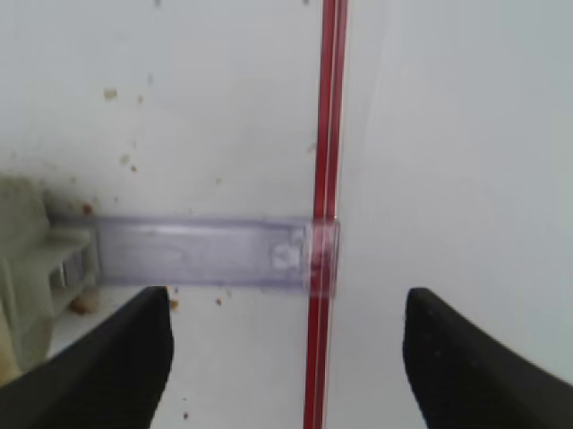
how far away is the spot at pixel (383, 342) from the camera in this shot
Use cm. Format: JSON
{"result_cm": 23.0}
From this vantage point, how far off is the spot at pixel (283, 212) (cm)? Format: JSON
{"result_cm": 20.9}
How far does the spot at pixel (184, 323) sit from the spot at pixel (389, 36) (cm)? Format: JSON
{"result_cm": 16.9}
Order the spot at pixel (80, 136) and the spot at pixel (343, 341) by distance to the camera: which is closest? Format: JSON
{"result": "spot at pixel (80, 136)"}
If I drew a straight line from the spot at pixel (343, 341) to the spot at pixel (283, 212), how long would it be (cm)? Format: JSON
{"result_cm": 7.8}
